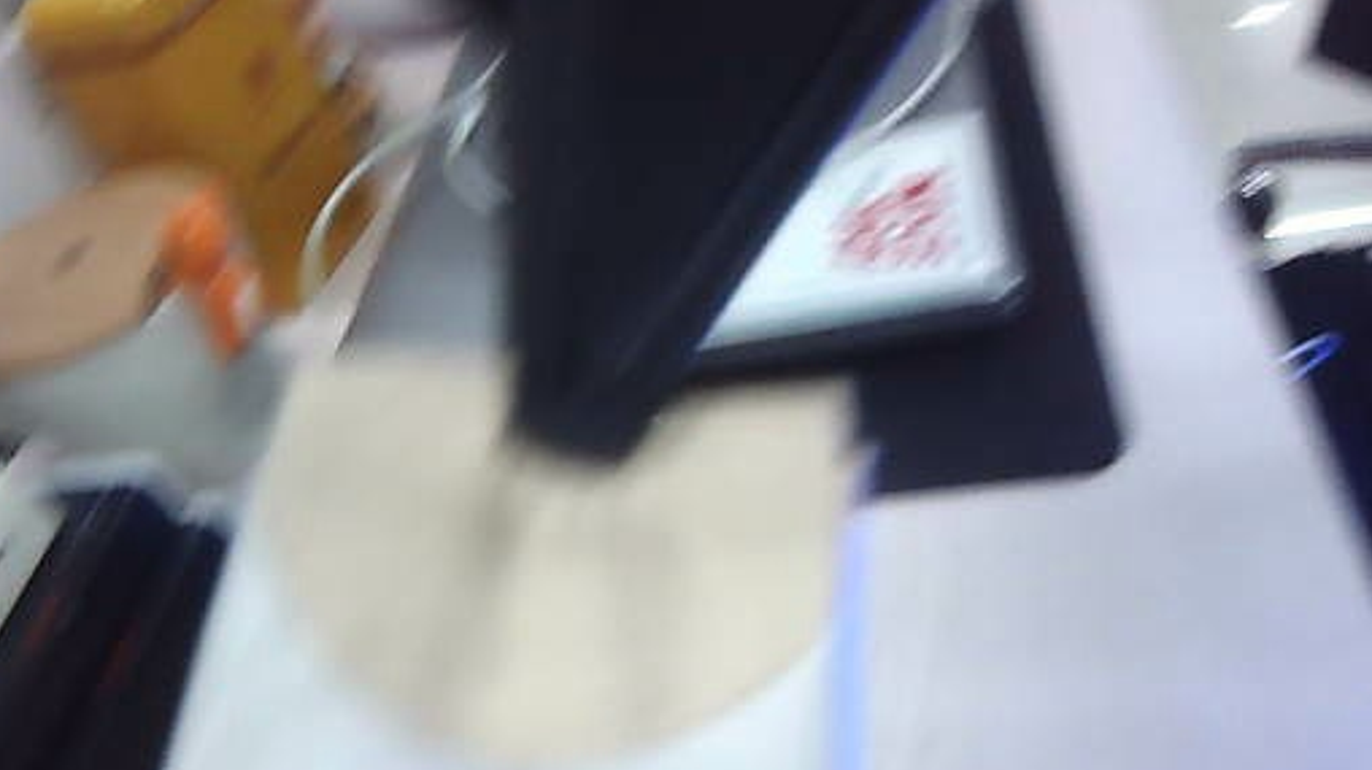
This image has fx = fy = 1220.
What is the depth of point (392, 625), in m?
0.089
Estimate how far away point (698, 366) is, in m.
0.390
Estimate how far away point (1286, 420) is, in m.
0.329
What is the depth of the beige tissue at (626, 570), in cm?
9.3
